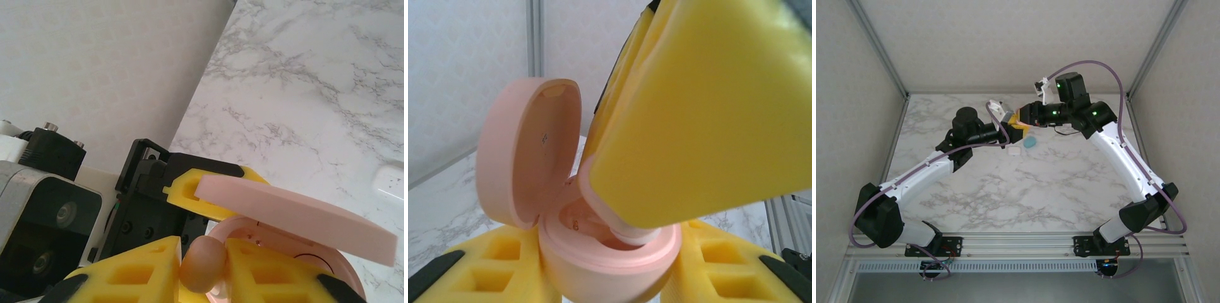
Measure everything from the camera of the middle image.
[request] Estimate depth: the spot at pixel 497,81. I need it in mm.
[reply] About 653 millimetres from the camera.
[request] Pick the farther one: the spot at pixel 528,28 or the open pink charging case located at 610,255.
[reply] The spot at pixel 528,28 is deeper.
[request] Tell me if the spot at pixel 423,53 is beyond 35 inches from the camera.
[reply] No.
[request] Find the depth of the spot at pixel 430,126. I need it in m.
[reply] Depth: 0.518 metres.
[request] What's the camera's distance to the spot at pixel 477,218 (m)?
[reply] About 0.458 metres from the camera.
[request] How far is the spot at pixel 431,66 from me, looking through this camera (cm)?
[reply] Close to 47.4 centimetres.
